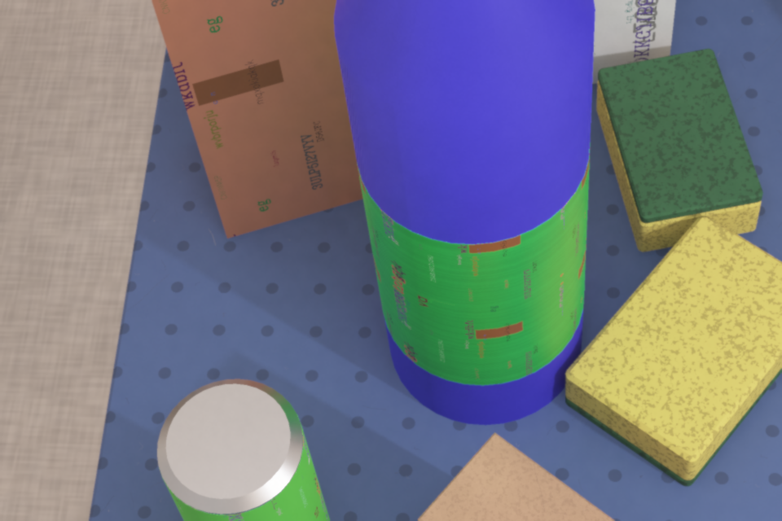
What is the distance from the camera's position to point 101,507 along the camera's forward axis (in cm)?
72.6

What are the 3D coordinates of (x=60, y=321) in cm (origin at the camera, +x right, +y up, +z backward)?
(-35.3, -6.6, -176.1)

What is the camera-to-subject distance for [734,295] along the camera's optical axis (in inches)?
28.38

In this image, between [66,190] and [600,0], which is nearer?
[600,0]

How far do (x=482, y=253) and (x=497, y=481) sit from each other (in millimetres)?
94

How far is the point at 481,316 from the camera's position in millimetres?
645

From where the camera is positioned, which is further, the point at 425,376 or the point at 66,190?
the point at 66,190

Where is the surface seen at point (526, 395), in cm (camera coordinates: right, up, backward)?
(5.9, -5.8, -71.3)

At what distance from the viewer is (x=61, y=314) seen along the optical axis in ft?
5.792

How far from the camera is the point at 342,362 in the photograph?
753mm

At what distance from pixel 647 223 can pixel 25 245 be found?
1186 millimetres

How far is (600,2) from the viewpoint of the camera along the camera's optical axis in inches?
30.19

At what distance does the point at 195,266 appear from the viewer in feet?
2.577

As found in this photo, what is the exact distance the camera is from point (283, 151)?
74.6 cm

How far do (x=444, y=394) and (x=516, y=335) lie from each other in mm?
64

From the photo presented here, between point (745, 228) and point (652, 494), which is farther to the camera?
point (745, 228)

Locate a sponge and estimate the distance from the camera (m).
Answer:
[686, 352], 0.709 m
